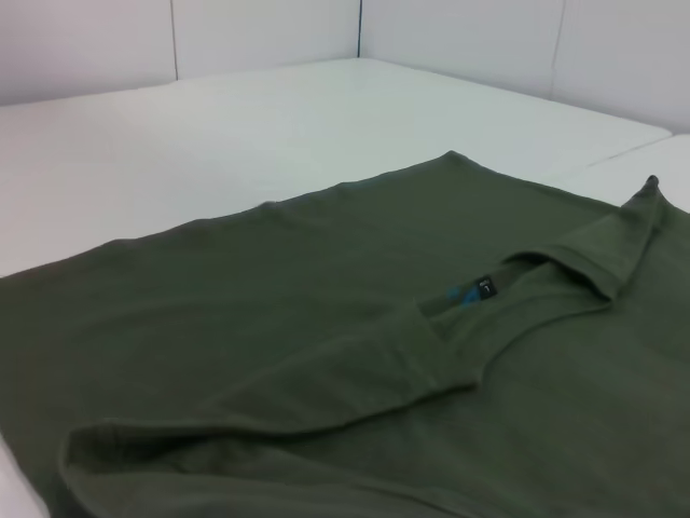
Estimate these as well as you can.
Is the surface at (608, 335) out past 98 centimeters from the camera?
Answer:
No.
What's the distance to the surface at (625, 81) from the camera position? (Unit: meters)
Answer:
It's 0.908 meters away.
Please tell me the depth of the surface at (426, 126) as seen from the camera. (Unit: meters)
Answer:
Roughly 0.840 meters from the viewpoint.
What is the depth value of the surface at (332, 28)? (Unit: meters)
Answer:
The surface at (332, 28) sits about 1.168 meters away.
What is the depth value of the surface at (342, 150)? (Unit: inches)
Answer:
It's 29.1 inches away.
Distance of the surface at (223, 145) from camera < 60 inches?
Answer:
Yes.
